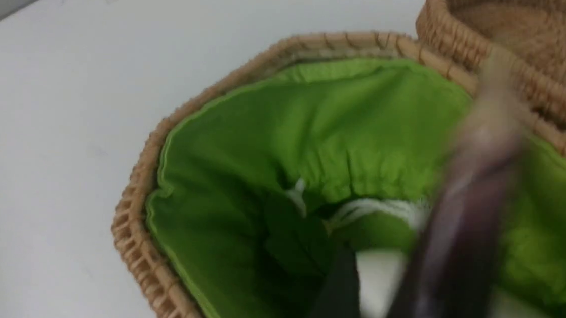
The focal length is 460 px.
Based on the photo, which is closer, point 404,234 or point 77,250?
point 404,234

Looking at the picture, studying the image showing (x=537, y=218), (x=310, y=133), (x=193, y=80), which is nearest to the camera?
(x=537, y=218)

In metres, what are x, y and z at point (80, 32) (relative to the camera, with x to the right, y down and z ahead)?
(-0.216, -0.135, 0.500)

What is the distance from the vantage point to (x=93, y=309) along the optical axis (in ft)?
1.057

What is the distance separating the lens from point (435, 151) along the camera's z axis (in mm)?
246

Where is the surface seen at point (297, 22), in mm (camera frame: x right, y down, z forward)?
(13, -130, 436)

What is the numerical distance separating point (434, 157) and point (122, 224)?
0.164m

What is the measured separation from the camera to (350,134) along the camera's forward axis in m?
0.262

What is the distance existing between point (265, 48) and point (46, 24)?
0.269 m

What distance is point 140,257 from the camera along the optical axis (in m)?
0.196

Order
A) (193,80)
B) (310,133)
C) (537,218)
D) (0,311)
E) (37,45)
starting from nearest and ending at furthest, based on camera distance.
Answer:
(537,218)
(310,133)
(0,311)
(193,80)
(37,45)

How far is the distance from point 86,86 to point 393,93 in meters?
0.333

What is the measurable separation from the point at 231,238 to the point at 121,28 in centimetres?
33.3

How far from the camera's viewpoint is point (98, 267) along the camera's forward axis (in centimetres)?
33.9

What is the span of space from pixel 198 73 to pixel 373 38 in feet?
0.786

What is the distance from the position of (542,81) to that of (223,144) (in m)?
0.160

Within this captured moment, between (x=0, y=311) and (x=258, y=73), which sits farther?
(x=0, y=311)

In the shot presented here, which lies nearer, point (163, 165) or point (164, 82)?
point (163, 165)

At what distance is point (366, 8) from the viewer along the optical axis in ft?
1.396

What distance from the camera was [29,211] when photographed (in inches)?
15.06

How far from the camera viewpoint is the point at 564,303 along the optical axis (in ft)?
0.744

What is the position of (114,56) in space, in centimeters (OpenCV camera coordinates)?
(-16.8, -10.2, 46.7)

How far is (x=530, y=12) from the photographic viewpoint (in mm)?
308
